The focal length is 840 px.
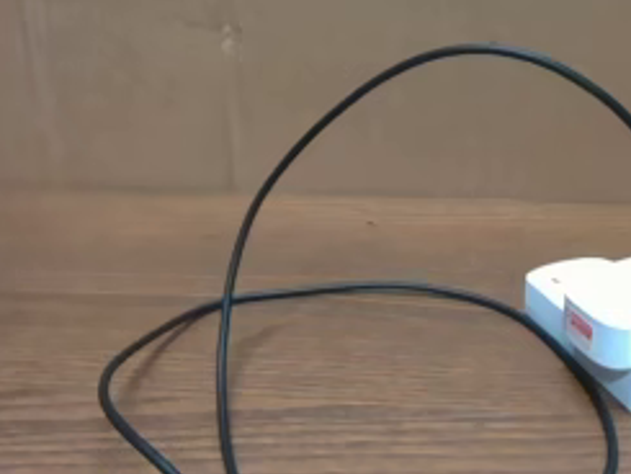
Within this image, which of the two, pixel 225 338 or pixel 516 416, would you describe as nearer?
pixel 516 416

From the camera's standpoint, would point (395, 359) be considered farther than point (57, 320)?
No

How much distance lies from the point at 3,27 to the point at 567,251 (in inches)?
17.19

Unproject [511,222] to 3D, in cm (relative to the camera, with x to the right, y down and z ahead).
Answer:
(14.1, -1.0, 58.6)

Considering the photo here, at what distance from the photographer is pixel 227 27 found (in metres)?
0.606

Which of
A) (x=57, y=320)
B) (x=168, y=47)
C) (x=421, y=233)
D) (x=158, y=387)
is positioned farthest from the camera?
(x=168, y=47)

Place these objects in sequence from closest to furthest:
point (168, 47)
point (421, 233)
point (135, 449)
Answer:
point (135, 449), point (421, 233), point (168, 47)

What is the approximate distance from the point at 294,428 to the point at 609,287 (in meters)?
0.166

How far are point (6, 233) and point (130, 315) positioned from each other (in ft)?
0.535

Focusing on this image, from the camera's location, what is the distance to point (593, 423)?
0.387 m

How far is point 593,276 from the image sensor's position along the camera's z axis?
40.3 cm

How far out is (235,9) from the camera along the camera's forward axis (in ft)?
1.966

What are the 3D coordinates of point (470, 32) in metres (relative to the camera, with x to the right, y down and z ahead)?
(0.109, -0.143, 0.574)

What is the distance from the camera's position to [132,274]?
0.550 metres

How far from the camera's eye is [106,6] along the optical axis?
617 millimetres

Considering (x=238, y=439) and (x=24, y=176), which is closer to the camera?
(x=238, y=439)

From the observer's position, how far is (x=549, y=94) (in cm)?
58.2

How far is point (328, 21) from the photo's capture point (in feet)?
1.938

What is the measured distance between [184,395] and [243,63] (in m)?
0.276

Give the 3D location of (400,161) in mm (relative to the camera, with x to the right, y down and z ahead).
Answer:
(66, -57, 625)

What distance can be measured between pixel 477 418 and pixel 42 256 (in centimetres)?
32.4

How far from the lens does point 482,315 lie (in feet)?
1.572

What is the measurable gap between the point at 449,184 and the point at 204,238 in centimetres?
18.5
